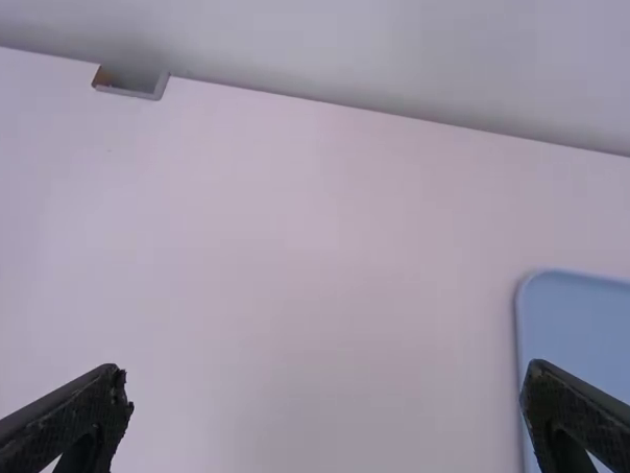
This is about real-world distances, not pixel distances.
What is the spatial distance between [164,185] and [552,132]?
0.38 m

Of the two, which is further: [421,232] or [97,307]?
[421,232]

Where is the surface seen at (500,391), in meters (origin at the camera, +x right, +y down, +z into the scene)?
(0.138, 0.115, 0.301)

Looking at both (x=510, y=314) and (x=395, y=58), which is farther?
(x=395, y=58)

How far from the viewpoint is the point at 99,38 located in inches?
15.30

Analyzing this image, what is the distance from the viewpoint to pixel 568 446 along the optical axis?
8.1cm

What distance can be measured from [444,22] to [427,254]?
0.620 feet

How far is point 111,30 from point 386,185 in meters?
0.29

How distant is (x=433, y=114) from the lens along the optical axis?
41.7 cm

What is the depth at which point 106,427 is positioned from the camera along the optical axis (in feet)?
0.29

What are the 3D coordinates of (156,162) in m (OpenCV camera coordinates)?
(-0.135, -0.063, 0.350)

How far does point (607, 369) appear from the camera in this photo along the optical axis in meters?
0.31

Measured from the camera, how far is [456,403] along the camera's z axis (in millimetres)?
295

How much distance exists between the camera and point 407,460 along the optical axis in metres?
0.28

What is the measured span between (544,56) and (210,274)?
331mm

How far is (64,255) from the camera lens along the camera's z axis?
31.1 cm

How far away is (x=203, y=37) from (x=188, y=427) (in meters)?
0.33

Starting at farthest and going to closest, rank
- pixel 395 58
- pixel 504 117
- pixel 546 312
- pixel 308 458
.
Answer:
pixel 504 117 > pixel 395 58 > pixel 546 312 > pixel 308 458

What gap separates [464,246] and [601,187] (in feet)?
0.53

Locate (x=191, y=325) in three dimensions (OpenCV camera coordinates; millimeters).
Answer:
(-90, 65, 299)

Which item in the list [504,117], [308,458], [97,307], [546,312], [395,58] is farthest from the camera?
[504,117]

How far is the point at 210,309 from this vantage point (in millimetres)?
305

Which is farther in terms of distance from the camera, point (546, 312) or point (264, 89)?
point (264, 89)
